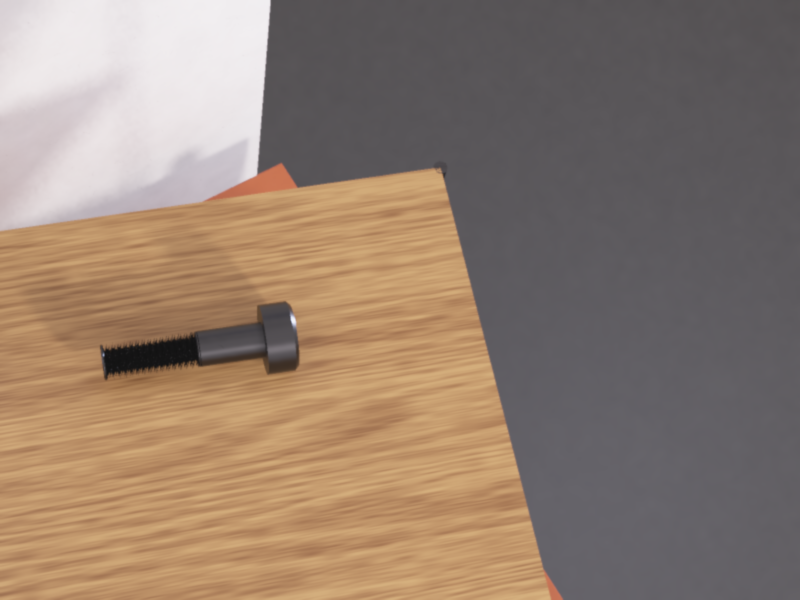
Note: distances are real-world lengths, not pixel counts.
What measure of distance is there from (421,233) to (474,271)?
55.51 inches

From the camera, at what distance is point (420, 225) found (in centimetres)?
92.1

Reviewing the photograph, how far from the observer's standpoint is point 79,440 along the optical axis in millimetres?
848

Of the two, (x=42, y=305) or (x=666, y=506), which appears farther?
(x=666, y=506)

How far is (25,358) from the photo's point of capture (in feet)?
2.827

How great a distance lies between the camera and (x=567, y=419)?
2.252 meters

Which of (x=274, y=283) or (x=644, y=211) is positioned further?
(x=644, y=211)

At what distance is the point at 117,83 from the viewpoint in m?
1.369

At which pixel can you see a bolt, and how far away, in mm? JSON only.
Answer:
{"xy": [216, 346], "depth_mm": 847}

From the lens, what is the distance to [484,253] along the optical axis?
7.673ft

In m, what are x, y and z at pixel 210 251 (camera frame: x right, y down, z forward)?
(-0.106, -0.027, 0.899)

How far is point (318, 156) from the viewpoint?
7.772 feet

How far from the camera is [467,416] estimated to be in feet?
2.882

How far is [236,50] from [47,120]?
185 millimetres

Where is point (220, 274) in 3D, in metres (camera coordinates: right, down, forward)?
(-0.100, -0.014, 0.894)

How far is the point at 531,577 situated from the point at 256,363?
0.187 meters

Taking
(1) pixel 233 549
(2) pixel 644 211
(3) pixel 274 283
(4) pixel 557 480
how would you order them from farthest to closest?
1. (2) pixel 644 211
2. (4) pixel 557 480
3. (3) pixel 274 283
4. (1) pixel 233 549
